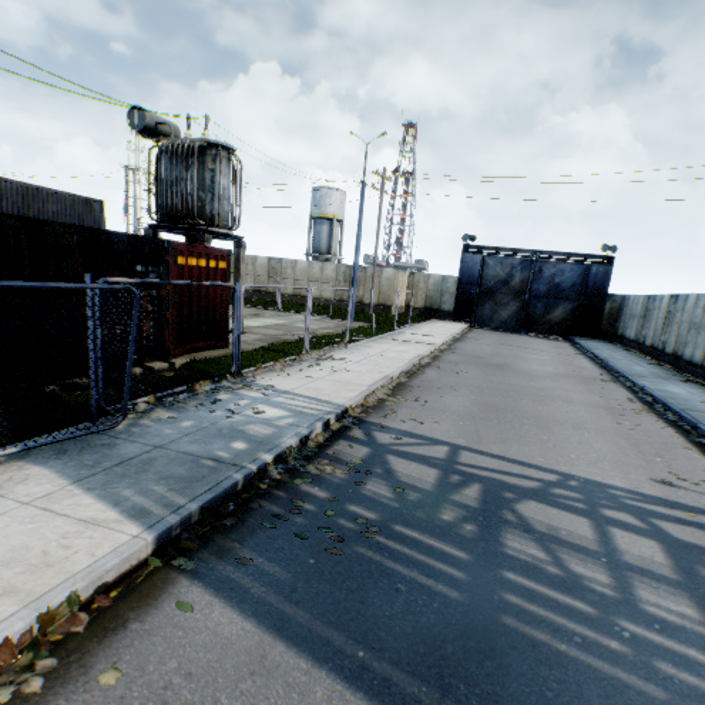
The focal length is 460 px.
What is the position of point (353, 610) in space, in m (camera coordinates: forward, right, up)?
(3.71, 0.02, -2.20)

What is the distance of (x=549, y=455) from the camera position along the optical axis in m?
8.01

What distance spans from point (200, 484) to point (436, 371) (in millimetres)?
11118

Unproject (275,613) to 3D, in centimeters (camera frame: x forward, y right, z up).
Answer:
(362, -63, -216)

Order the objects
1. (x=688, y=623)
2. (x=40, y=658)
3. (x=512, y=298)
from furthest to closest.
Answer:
(x=512, y=298) > (x=688, y=623) > (x=40, y=658)

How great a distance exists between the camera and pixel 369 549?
4.64 m

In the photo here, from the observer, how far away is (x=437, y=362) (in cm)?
1721

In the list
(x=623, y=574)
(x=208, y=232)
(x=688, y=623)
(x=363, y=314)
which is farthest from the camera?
(x=363, y=314)

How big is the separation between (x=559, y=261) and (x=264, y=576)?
3598cm

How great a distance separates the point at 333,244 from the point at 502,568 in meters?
53.6

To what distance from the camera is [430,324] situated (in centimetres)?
3256

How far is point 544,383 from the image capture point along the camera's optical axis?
14939 millimetres

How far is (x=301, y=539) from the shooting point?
472 cm

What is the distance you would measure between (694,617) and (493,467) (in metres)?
3.42

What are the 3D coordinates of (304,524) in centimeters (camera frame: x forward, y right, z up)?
(501, -54, -195)

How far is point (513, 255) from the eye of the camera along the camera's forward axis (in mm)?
35654

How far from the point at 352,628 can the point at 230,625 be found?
3.17 ft

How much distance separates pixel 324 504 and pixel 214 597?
6.39ft

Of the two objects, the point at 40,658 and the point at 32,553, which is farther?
the point at 32,553

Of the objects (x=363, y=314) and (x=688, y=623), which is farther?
(x=363, y=314)

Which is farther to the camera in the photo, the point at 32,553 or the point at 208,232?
the point at 208,232

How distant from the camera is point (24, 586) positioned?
11.3 feet

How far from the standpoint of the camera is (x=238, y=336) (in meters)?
10.5
